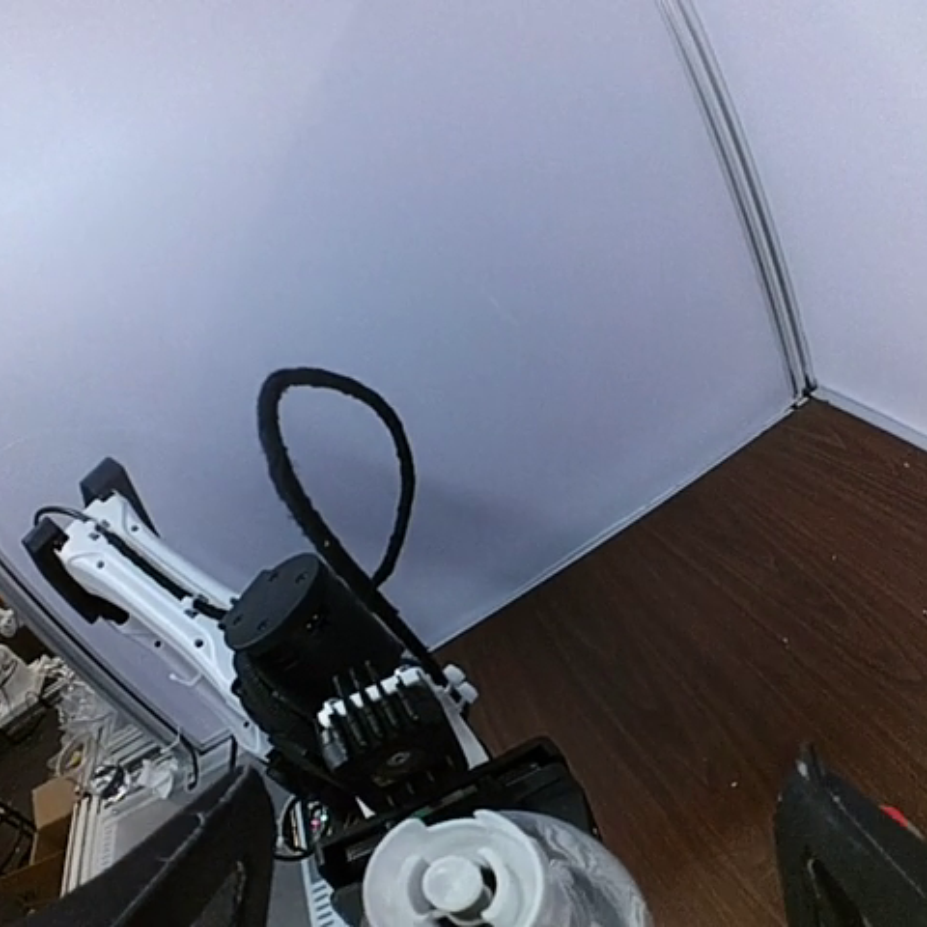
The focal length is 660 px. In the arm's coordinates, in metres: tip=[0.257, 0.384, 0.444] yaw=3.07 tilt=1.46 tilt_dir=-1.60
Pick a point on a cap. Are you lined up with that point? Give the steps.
Cap: at (452, 875)
Going straight down, the gripper lands at: (547, 832)
Error right in the picture: about -0.017 m
Error up in the picture: about -0.006 m
Picture right, in the arm's axes = (cos(yaw), sin(yaw)) = (cos(3.07), sin(3.07)) = (-0.997, 0.072)
Picture up, in the arm's axes = (-sin(yaw), cos(yaw)) = (-0.072, -0.997)
Move = error right * picture right + error up * picture up = -0.017 * (-0.997, 0.072) + (-0.006) * (-0.072, -0.997) = (0.017, 0.005) m
Goal = tip + move = (0.257, 0.384) + (0.017, 0.005) = (0.274, 0.389) m
Length of the move = sqrt(0.017^2 + 0.005^2) = 0.018 m
Lined up (within 0.02 m)? 0.018 < 0.02, so yes
